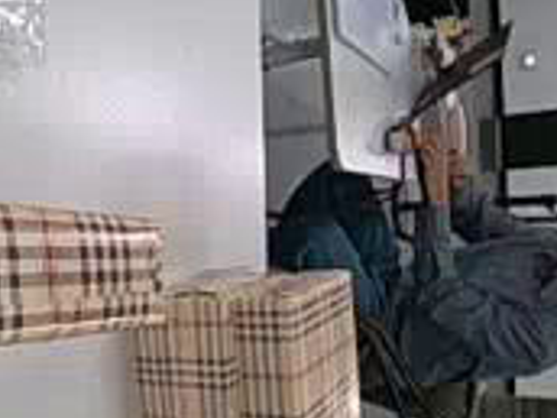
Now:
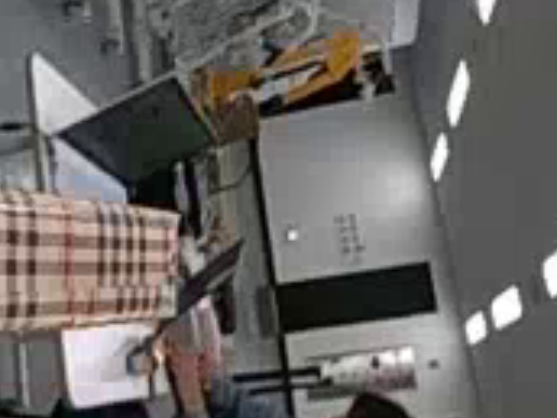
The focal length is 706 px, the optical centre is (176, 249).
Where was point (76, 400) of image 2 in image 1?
[342, 161]
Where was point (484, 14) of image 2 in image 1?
out of view
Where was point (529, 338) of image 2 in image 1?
out of view
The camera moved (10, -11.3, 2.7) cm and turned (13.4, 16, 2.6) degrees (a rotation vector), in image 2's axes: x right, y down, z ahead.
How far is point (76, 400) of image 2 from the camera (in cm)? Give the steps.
Match in image 1: (342, 161)
Lens distortion: small
With the camera's turn undone = (342, 161) rotated by (-13.4, -16, -2.6) degrees = (141, 325)
Disparity in y = 325 - 400 = -75 px
Pixels from centre = 325 - 249 = 76 px
Depth = (focal length * move down - pixels from centre * move ahead) / disparity = (706 * (-11.3) - 76 * 2.7) / (-75) = (-7977.8 - 205.2) / (-75) = -8183 / (-75) = 109.1 cm
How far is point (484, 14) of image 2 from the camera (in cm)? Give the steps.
Match in image 1: out of view, so can't triangulate
Depth ~ 609.8 cm
